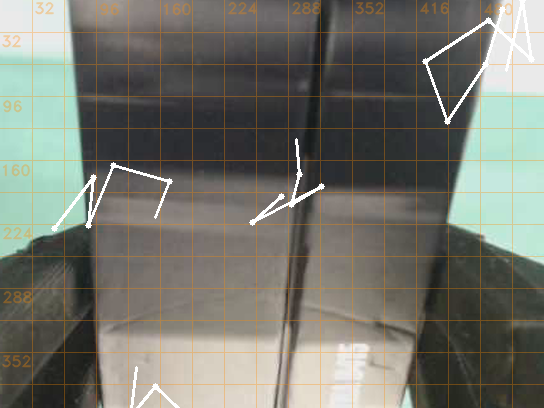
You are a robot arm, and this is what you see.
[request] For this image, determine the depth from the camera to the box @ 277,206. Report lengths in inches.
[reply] 4.5 inches.
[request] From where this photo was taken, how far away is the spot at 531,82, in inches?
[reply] 16.6 inches.
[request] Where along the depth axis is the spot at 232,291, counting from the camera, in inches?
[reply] 4.8 inches.
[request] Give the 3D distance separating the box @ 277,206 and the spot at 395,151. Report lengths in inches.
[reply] 0.7 inches.
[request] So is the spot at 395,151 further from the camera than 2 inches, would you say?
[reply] Yes.
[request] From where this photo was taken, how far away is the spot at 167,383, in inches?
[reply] 5.3 inches.
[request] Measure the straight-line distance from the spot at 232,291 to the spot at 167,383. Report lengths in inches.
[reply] 0.9 inches.
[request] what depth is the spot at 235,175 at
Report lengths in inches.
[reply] 4.3 inches.
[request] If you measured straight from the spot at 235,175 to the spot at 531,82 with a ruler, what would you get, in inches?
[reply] 13.6 inches.
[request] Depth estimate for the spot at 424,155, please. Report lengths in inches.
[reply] 4.3 inches.
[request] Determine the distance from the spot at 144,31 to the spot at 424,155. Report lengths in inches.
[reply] 1.6 inches.
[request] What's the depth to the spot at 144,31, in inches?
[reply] 3.8 inches.
